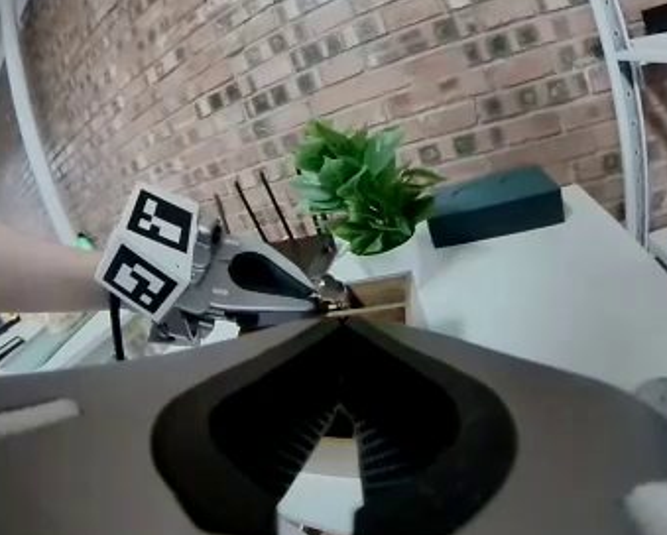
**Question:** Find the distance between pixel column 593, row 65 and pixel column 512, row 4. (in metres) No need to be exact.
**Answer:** 0.20 m

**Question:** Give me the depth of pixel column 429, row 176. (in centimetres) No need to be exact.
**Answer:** 42 cm

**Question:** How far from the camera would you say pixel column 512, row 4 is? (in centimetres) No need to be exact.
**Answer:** 35 cm

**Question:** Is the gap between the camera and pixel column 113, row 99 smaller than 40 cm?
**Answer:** Nope

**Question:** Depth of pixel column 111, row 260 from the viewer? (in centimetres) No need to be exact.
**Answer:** 20 cm

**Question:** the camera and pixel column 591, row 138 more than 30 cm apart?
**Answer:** Yep

